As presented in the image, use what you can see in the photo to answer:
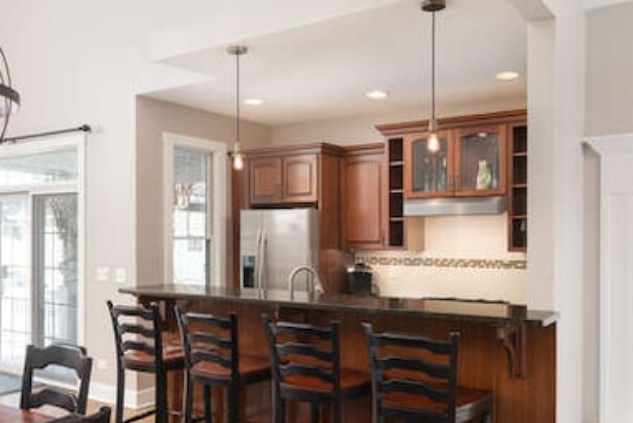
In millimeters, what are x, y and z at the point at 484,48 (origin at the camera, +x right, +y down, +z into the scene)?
(1096, -1052, 4158)

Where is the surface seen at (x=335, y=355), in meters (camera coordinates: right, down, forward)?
(0.09, 0.67, 2.90)

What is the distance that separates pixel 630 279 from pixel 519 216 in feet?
6.23

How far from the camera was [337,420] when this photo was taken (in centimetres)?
288

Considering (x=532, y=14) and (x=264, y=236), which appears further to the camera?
(x=264, y=236)

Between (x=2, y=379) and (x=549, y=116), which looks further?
(x=2, y=379)

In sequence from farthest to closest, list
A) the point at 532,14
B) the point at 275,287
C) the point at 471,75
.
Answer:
the point at 275,287
the point at 471,75
the point at 532,14

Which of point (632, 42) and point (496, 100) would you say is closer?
point (632, 42)

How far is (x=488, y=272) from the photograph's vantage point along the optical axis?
5.60 metres

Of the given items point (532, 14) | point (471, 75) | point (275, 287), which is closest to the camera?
point (532, 14)

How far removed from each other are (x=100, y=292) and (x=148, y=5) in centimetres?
250

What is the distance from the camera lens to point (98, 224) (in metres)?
5.66

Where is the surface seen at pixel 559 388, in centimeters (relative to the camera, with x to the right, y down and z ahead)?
(112, 82, 284)

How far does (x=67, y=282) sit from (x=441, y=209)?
11.9 ft

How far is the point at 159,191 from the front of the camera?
5568 mm

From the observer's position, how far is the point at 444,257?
5841mm

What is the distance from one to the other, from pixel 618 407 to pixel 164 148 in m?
4.12

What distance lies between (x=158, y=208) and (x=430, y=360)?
3.19 metres

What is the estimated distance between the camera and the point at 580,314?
10.7ft

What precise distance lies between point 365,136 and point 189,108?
67.5 inches

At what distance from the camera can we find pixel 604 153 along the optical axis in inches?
129

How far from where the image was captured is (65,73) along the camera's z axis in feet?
19.8

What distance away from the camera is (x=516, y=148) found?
507cm
